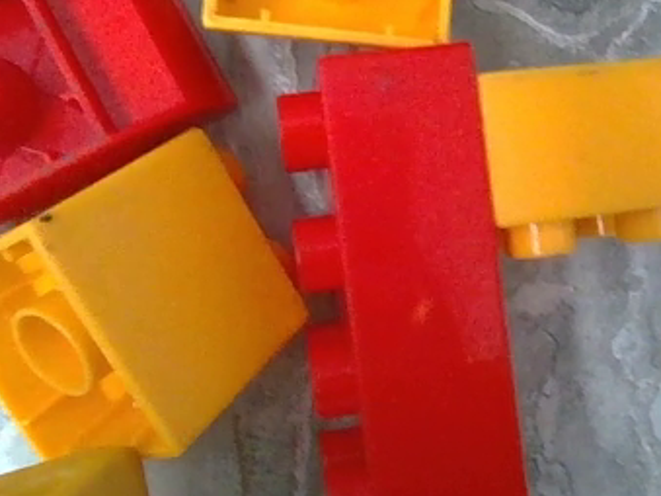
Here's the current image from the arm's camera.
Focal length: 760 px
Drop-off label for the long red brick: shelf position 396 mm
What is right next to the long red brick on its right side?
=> A yellow brick
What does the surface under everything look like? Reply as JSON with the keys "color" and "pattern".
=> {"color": "grey", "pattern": "marbled, with pale veins"}
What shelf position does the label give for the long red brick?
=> The label gives a shelf position of 396 mm.
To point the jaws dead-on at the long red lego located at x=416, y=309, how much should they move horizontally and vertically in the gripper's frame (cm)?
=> Approximately 0.0 centimeters to the left and 2.0 centimeters up.
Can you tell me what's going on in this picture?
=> Several red and yellow plastic toy building bricks are scattered close together on a grey, marbled surface. A long red brick lies on its side with its studs pointing left, and yellow bricks sit on either side of it. Some of the bricks are cut off by the edges of the picture.
